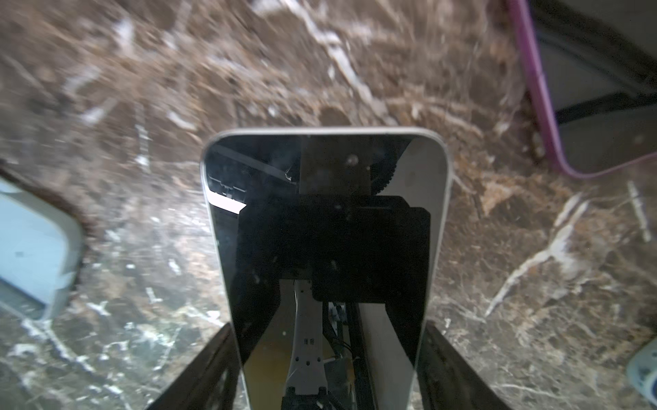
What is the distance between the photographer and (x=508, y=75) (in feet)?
0.329

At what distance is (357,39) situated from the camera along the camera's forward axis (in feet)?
0.342

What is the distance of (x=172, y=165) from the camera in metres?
0.126

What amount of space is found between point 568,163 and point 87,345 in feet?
0.967

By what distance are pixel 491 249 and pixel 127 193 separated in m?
0.200

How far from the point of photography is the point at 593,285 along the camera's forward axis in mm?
114

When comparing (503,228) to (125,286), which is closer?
(503,228)

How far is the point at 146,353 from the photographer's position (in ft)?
0.507

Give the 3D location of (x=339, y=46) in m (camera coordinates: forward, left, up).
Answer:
(0.106, -0.005, 0.068)

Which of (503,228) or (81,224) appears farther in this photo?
(81,224)

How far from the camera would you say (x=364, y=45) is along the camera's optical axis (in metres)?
0.104

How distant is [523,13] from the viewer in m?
0.088

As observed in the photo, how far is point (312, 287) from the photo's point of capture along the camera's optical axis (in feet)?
0.265

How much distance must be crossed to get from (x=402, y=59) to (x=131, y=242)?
177mm

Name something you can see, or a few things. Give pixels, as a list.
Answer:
- phone (327,213)

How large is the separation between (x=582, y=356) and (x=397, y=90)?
16.2 centimetres

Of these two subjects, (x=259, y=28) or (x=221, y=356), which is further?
(x=259, y=28)

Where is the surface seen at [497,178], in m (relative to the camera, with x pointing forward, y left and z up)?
(0.109, -0.080, 0.011)
